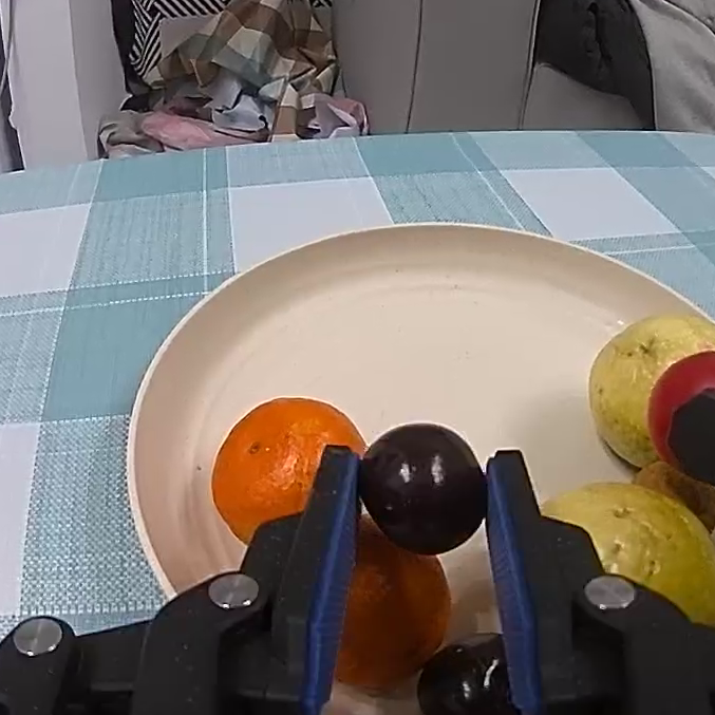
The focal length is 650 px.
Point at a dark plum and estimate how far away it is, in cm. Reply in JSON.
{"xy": [418, 483], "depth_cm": 12.0}
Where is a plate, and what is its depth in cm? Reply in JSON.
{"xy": [471, 330], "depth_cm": 29.1}
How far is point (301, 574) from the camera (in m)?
0.082
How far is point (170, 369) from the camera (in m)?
0.227
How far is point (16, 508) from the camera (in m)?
0.201
